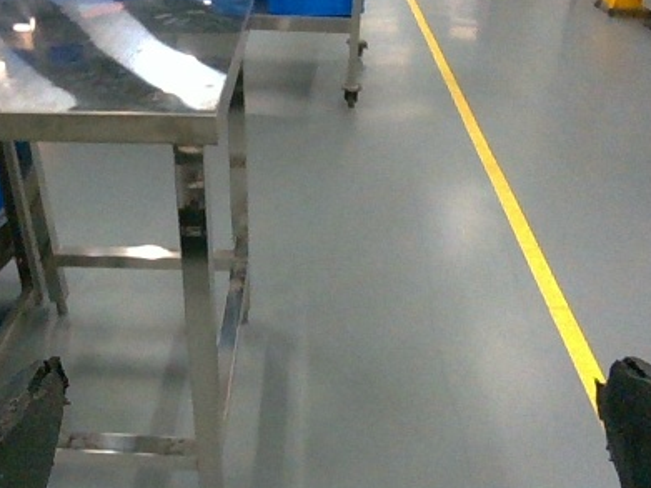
Measure the surface at (137, 27) to the surface at (200, 114), straight line. I need it in inches.
16.8 in
Tell me if the surface at (195, 358) is nearer to the camera than 20 in. Write 1 for yes and 0 for no.
0
closer to camera: the surface at (198, 42) or the surface at (167, 433)?
The surface at (198, 42)
How far is the surface at (200, 114) from me, looking through this camera? I need it in inches.
29.8 in
What's the range from the camera to the surface at (137, 27)? I need it in inches.
42.7 in
